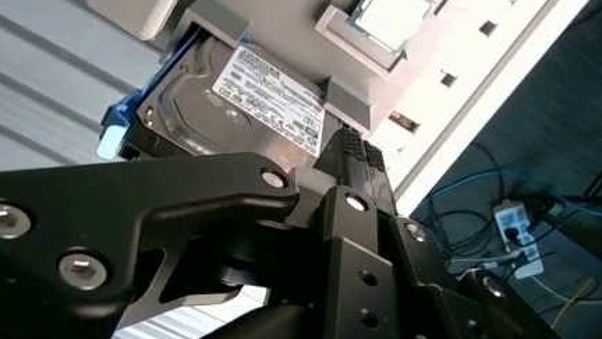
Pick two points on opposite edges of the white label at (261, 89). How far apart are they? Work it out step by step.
Physical span: about 6.2 cm
Endpoints: (226, 67), (322, 129)
Span in pixels = sqrt((322 - 226)^2 + (129 - 67)^2) = 114 px
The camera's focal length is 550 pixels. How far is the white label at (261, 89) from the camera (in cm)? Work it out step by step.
Depth = focal length * physical span / span in pixels = 550 * 6.2 / 114 = 29.9 cm
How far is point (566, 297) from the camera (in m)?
1.488
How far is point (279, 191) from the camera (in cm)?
11.2
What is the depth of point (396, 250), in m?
0.117
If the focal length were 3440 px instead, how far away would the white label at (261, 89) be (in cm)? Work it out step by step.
Depth = focal length * physical span / span in pixels = 3440 * 6.2 / 114 = 187.1 cm
